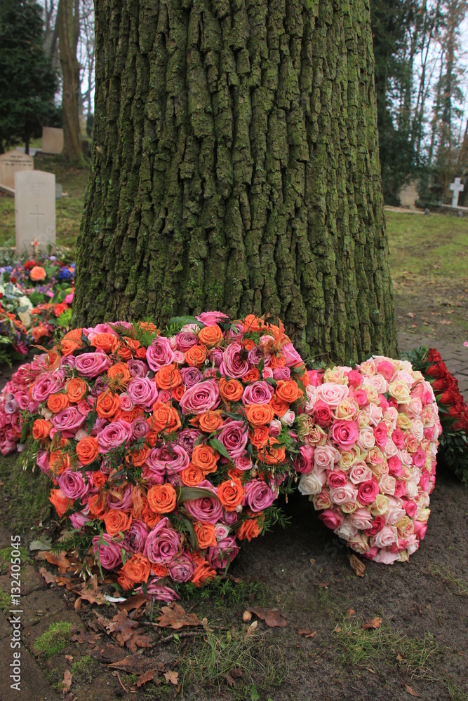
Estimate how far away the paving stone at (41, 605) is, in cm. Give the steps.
Edge pixels: (21, 622), (65, 602)
Real span ≈ 18.0 cm
Span in the image = √((65 - 21)² + (622 - 602)²) = 48 px
Focal length ≈ 530 px
Depth = focal length × real span / span in the image = 530 × 18.0 / 48 = 198.8 cm
